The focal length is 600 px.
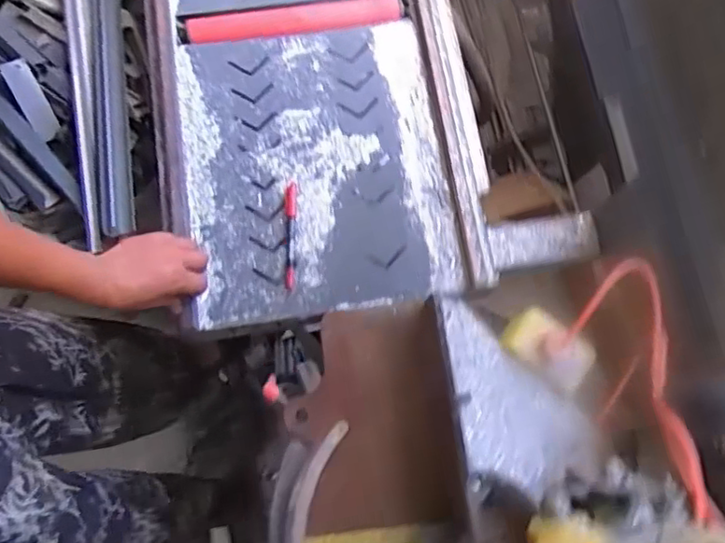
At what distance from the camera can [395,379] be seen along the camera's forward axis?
0.692 meters

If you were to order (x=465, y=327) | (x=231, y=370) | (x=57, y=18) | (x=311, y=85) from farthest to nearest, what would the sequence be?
(x=231, y=370) → (x=57, y=18) → (x=311, y=85) → (x=465, y=327)

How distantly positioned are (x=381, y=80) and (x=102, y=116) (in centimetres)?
43.1

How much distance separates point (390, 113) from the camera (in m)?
0.820

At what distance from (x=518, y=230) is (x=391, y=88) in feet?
0.853

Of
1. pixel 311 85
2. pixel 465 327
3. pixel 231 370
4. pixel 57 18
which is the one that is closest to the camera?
pixel 465 327

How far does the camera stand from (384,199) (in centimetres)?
79.2

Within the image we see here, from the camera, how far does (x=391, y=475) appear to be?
674mm

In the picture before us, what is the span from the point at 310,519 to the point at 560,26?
132.4cm

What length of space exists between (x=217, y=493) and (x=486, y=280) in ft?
2.933

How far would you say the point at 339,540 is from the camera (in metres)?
0.688

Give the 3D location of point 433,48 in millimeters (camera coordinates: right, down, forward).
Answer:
(97, -307, 826)

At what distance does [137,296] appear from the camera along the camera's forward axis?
653mm

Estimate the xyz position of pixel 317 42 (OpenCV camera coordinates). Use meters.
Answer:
(-0.064, -0.323, 0.850)

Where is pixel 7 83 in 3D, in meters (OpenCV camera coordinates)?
(-0.512, -0.272, 0.878)

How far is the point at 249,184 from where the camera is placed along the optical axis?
2.611 ft

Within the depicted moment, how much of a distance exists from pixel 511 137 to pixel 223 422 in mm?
985

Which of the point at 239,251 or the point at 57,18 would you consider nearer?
the point at 239,251

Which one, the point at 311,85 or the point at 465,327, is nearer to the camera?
the point at 465,327

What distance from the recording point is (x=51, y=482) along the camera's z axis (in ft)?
2.046

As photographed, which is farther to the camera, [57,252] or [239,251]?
[239,251]

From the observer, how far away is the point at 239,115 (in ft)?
2.688

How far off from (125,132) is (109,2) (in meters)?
0.223
